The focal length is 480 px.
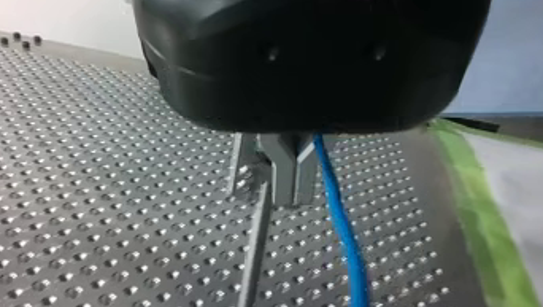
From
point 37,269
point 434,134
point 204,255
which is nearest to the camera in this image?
point 37,269

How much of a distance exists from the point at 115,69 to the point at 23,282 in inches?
15.45

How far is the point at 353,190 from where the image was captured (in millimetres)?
440

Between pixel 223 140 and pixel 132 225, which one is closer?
pixel 132 225

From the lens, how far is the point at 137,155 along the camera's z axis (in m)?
0.431

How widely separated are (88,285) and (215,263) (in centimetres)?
8.1

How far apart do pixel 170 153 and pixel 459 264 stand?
0.262m

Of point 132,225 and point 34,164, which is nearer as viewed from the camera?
point 132,225

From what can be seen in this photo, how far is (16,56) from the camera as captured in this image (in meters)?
0.600

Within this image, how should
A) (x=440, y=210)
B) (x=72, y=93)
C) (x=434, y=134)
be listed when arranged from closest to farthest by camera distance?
(x=440, y=210)
(x=72, y=93)
(x=434, y=134)

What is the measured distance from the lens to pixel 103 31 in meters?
1.119

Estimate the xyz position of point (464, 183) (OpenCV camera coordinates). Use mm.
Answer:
(193, 30, 491)

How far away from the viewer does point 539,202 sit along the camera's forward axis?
1.597 ft

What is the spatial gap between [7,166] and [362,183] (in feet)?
1.003

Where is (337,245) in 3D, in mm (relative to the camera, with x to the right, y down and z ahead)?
(50, 69, 362)

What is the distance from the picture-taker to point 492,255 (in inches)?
15.12

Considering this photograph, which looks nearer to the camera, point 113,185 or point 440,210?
point 113,185

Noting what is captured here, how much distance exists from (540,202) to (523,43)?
394mm

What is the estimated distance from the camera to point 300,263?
0.340 metres

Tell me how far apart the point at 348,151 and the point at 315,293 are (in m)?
0.226

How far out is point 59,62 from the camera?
606 millimetres

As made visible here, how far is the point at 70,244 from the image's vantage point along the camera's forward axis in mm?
314

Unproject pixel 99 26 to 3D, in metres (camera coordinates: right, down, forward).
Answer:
(-0.397, -0.293, 1.116)
